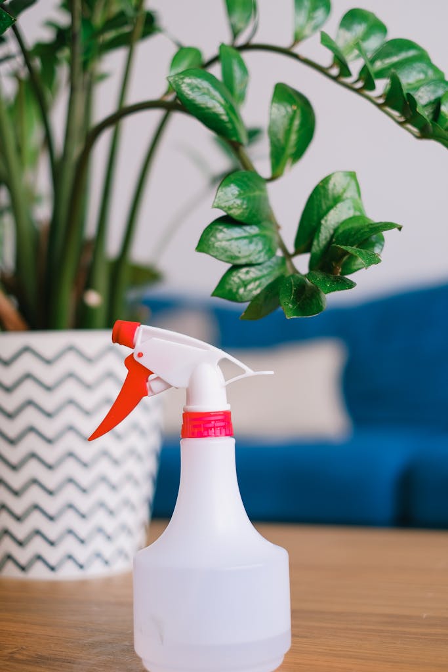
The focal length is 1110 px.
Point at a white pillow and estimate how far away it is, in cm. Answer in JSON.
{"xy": [280, 393], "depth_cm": 232.4}
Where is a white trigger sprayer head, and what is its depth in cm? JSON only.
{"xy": [170, 371], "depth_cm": 70.2}
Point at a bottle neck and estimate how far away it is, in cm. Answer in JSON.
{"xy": [208, 487], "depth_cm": 68.2}
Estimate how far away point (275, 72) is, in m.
2.973
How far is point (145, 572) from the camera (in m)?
0.670
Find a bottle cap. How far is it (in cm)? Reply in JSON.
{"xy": [206, 424], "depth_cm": 68.5}
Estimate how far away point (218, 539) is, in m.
0.671
